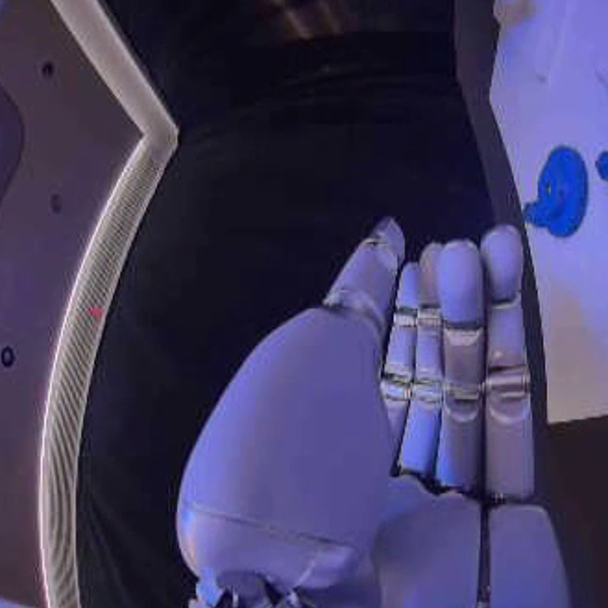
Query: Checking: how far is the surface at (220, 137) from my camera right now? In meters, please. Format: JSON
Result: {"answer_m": 1.278}
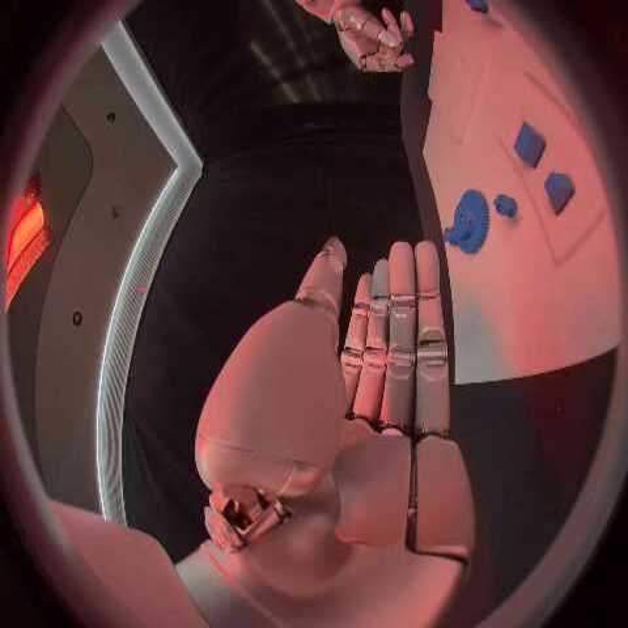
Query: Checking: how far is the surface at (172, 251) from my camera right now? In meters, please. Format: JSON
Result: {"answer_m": 1.001}
